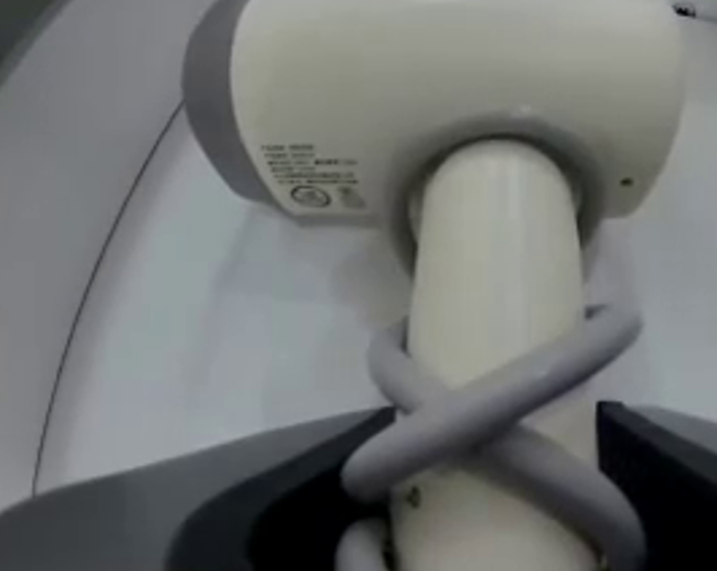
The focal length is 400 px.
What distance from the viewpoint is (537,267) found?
77 mm

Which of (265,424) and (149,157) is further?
(149,157)

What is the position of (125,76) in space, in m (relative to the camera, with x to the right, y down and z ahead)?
(-0.111, -0.088, 0.170)

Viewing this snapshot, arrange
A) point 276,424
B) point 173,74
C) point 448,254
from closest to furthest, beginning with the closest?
point 448,254 < point 276,424 < point 173,74

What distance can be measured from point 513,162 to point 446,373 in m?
0.048

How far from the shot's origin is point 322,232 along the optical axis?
0.506ft

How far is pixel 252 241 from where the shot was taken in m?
0.163

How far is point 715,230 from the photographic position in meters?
0.102

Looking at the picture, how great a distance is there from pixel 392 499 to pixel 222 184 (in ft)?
0.472

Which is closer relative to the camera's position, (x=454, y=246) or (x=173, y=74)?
(x=454, y=246)

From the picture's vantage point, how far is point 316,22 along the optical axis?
3.59 inches

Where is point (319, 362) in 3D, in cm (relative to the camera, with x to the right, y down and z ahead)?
(-1.3, 2.5, 14.0)

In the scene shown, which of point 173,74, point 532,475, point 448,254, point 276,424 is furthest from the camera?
point 173,74

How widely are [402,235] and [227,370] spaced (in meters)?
0.083

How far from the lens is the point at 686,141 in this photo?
11.3 centimetres

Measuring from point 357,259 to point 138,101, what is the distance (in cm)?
13.4

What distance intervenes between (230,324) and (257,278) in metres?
0.019

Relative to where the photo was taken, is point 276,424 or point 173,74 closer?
point 276,424

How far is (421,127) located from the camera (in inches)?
3.57

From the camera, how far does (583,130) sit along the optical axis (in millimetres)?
78

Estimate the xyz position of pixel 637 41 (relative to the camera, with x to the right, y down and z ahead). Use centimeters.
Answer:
(6.0, -5.5, 6.6)

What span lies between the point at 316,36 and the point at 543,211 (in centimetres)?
6.9

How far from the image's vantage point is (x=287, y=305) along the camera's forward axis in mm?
150
